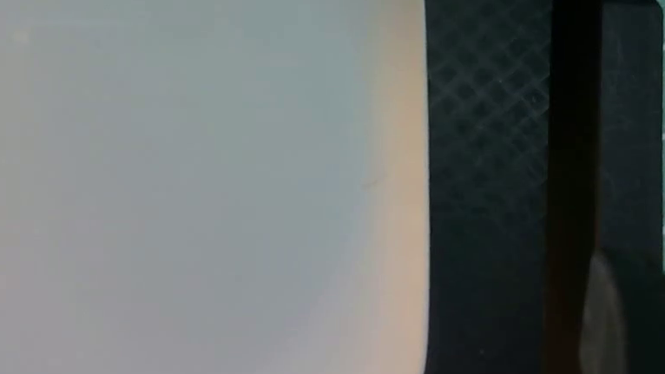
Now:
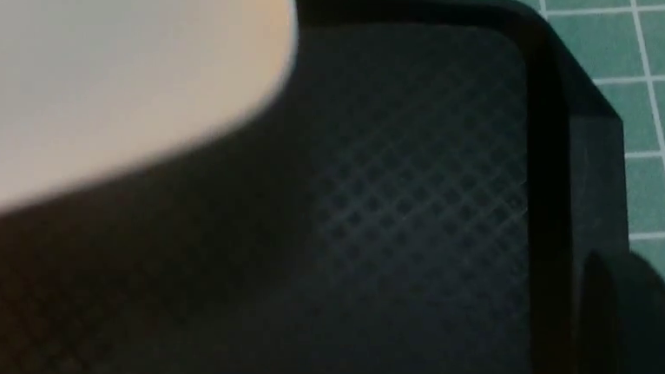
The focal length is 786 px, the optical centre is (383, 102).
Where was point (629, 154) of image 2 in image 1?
out of view
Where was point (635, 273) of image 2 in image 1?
on the gripper
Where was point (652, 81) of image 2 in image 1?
out of view
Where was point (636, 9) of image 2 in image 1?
out of view
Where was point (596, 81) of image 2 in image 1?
out of view
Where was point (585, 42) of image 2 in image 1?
out of view
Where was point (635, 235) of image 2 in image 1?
out of view
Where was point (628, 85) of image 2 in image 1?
out of view
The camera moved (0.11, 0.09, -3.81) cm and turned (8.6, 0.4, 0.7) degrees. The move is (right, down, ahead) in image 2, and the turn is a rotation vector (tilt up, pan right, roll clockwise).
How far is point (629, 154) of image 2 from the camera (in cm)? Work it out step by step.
In image 1: out of view, so can't triangulate
Depth by eye ≈ 38.5 cm
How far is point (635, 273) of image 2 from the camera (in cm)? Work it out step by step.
In image 1: it moves with the camera, so can't triangulate
Depth by eye ≈ 10.0 cm
